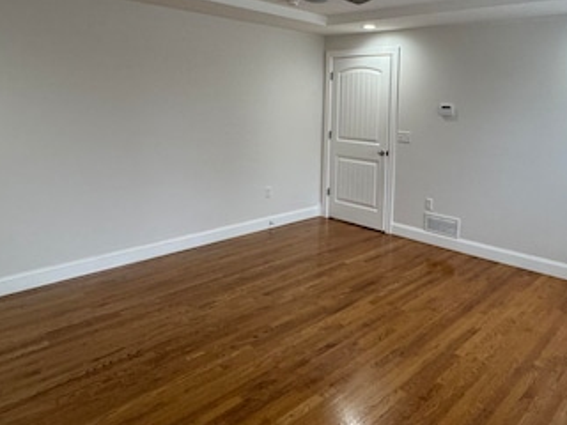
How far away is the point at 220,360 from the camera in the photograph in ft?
9.59

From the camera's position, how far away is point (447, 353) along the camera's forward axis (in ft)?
9.41

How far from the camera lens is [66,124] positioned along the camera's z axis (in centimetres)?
393

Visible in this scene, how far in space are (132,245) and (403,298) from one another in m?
2.43

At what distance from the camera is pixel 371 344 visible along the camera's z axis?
9.86ft

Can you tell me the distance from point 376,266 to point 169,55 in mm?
2675

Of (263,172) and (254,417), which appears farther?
(263,172)

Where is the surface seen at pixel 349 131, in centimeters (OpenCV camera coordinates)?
(83, -99, 548)

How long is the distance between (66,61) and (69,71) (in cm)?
8

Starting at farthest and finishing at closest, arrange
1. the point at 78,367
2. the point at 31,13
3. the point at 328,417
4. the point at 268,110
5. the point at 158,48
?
the point at 268,110 → the point at 158,48 → the point at 31,13 → the point at 78,367 → the point at 328,417

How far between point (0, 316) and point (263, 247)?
2.14m

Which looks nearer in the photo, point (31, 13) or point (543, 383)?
point (543, 383)

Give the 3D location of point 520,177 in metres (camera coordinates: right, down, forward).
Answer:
(2.16, -0.32, 4.00)

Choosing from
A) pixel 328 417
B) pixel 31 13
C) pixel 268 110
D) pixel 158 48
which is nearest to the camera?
pixel 328 417

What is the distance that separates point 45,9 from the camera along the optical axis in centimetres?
362

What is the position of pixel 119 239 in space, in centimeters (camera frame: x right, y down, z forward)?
(-136, 19, 442)

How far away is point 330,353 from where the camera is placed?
2932 millimetres

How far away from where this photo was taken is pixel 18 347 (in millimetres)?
3175

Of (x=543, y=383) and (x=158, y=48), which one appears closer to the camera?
(x=543, y=383)

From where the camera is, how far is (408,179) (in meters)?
4.96

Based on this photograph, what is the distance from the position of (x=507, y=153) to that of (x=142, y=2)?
3.48 metres

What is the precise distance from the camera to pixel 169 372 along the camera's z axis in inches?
112

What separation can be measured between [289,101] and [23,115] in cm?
262
